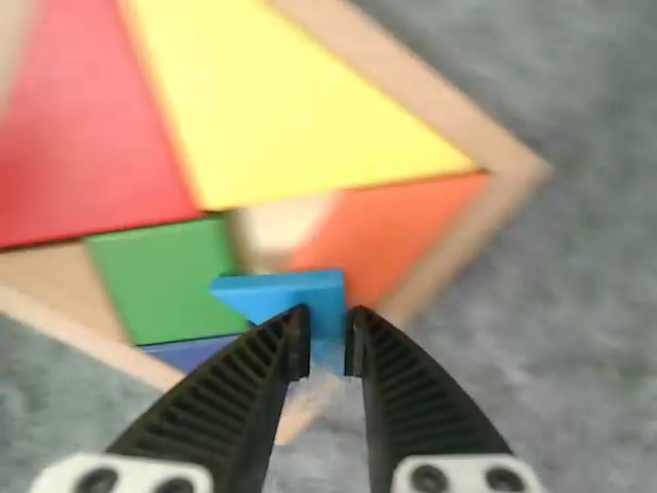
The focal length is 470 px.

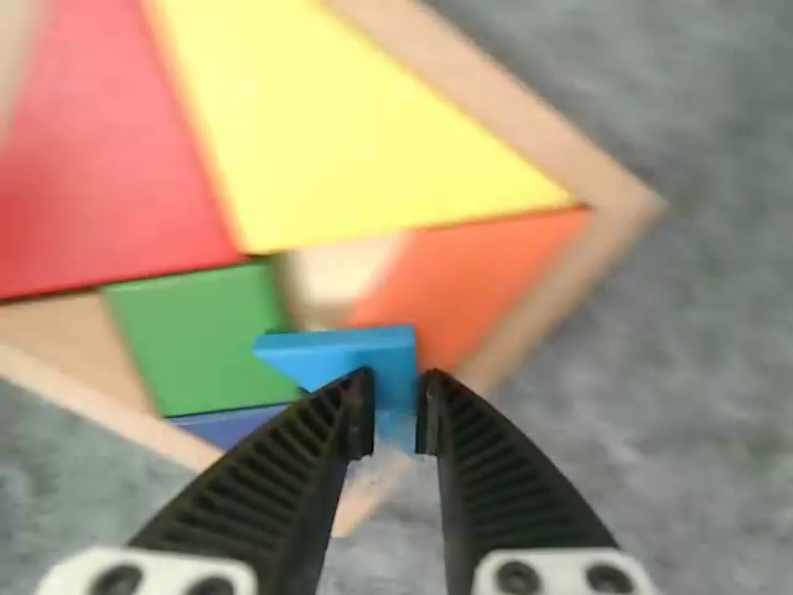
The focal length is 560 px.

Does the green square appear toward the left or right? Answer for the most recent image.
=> left
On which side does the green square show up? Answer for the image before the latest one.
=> left
